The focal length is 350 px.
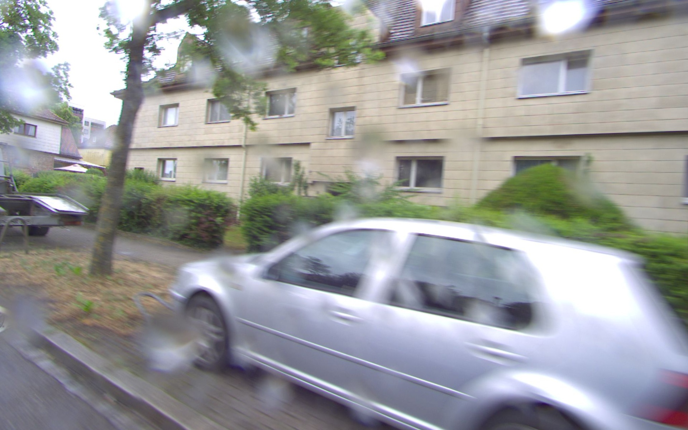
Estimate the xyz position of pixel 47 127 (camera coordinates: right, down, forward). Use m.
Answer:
(-27.90, -8.80, 33.09)

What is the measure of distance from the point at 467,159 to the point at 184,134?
44.1 ft

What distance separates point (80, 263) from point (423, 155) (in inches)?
364

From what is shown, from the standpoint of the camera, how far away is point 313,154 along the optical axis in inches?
524

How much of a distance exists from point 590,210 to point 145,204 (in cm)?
1047

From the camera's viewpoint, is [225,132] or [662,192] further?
[225,132]

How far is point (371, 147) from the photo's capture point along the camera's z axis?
40.2 feet

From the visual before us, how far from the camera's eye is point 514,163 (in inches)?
403

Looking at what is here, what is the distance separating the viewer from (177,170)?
17540 mm

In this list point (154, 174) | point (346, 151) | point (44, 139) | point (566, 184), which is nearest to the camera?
point (566, 184)

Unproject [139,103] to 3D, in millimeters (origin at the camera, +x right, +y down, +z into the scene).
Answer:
(-3165, -1793, 5434)

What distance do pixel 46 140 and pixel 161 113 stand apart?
23661mm

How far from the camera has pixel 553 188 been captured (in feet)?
20.4

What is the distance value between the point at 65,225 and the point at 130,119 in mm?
3959

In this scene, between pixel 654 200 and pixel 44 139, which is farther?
pixel 44 139

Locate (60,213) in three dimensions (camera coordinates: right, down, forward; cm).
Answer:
(-599, -24, 742)

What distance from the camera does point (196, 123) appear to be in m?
16.7

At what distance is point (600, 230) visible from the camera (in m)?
5.17

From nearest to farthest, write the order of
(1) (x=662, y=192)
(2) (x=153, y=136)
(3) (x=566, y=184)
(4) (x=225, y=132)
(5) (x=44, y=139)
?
(3) (x=566, y=184)
(1) (x=662, y=192)
(4) (x=225, y=132)
(2) (x=153, y=136)
(5) (x=44, y=139)

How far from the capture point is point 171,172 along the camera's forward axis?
1852 cm

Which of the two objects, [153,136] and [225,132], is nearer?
[225,132]

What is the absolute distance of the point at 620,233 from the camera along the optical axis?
517 cm

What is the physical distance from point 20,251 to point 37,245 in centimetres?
95
